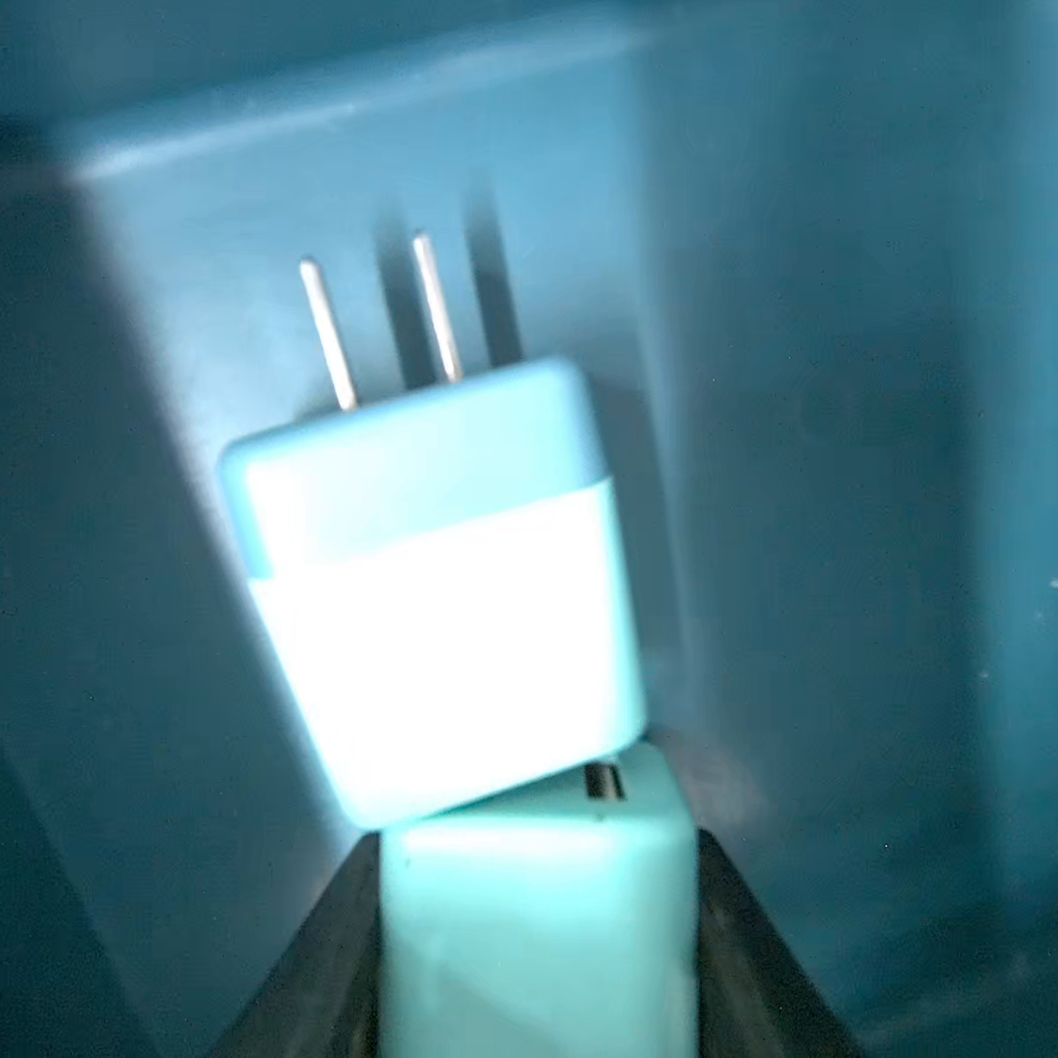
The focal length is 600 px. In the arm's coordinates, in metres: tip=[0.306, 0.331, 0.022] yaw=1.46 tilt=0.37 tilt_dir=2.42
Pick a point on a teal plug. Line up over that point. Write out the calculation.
Teal plug: pixel (538, 923)
Spot straight below the gripper: (536, 863)
Gap right in the image ≈ -0.005 m
Gap up in the image ≈ 0.009 m (measured in the arm's xy plane; from this camera angle, the point appears below the landing spot)
Image right, in the arm's axes = (cos(yaw), sin(yaw)) = (cos(1.46), sin(1.46)) = (0.111, 0.994)
Image up, in the arm's axes = (-sin(yaw), cos(yaw)) = (-0.994, 0.111)
Move = gap right × image right + gap up × image up = -0.005 × (0.111, 0.994) + 0.009 × (-0.994, 0.111) = (-0.010, -0.004) m
New position = tip + move = (0.306, 0.331) + (-0.010, -0.004) = (0.296, 0.327) m
Length of the move = √((-0.010)² + (-0.004)²) = 0.011 m
Already lined up (within 0.02 m)? 0.011 < 0.02, so yes
